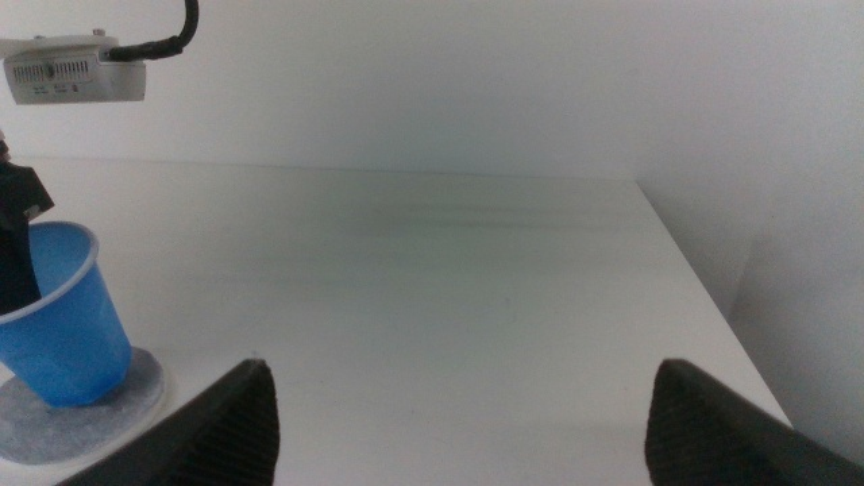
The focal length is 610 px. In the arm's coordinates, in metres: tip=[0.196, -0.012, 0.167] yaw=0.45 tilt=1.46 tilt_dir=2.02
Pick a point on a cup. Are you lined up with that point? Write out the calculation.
Cup: pixel (57, 317)
Spot straight below the gripper: below the picture
Gap right in the picture ~ -0.186 m
Gap up in the picture ~ 0.158 m
Picture right, in the arm's axes = (cos(yaw), sin(yaw)) = (cos(0.45), sin(0.45)) = (0.900, 0.435)
Picture up, in the arm's axes = (-sin(yaw), cos(yaw)) = (-0.435, 0.900)
Move = gap right * picture right + gap up * picture up = -0.186 * (0.900, 0.435) + 0.158 * (-0.435, 0.900) = (-0.236, 0.061) m
New position = tip + move = (0.196, -0.012) + (-0.236, 0.061) = (-0.040, 0.049) m
Distance to move = sqrt((-0.236)**2 + 0.061**2) = 0.244 m
Lined up (within 0.02 m)? 0.244 >= 0.02, so no
